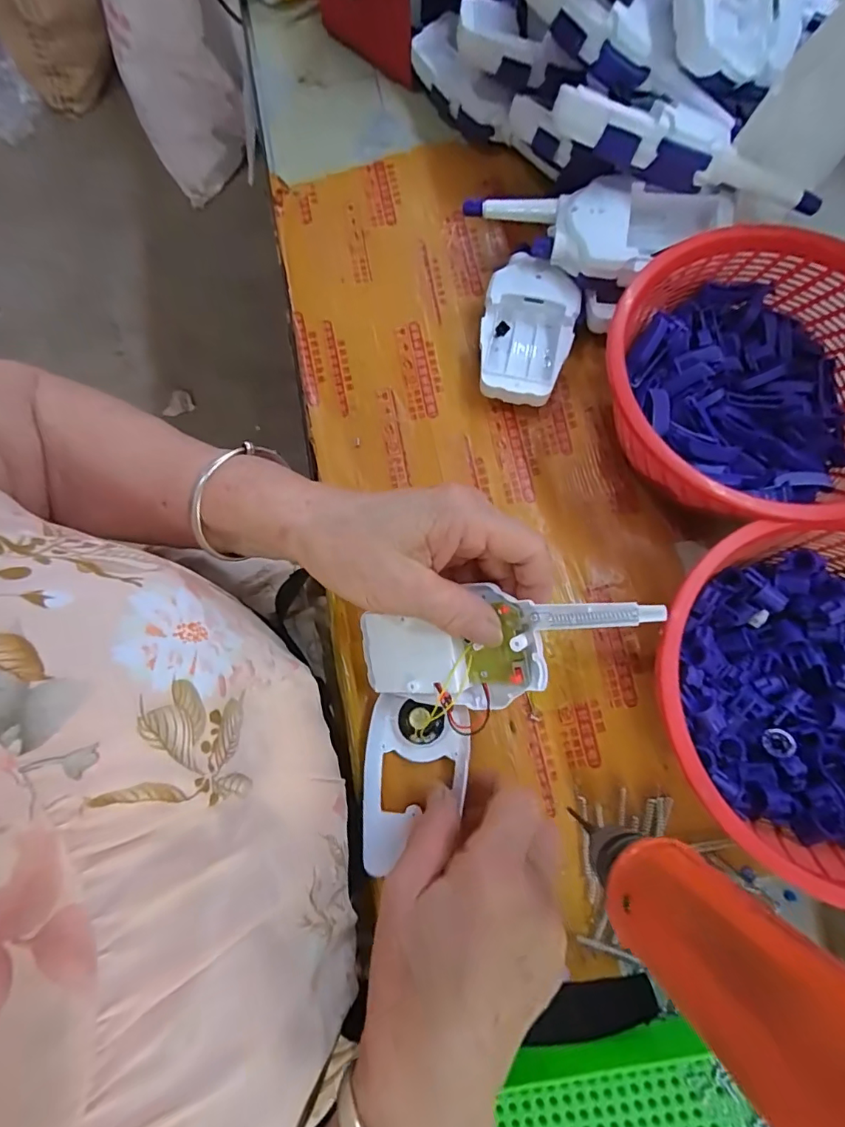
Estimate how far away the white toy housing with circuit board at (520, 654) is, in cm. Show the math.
Edge pixels: (369, 681), (666, 608)
Physical span ≈ 15.7 cm
Span in pixels = √((666 - 369)² + (681 - 608)²) = 306 px
Focal length ≈ 500 px
Depth = focal length × physical span / span in pixels = 500 × 15.7 / 306 = 25.7 cm
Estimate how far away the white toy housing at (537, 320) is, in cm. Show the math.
Edge pixels: (544, 260), (509, 404)
Physical span ≈ 10.4 cm
Span in pixels = √((544 - 509)² + (404 - 260)²) = 148 px
Depth = focal length × physical span / span in pixels = 500 × 10.4 / 148 = 35.1 cm
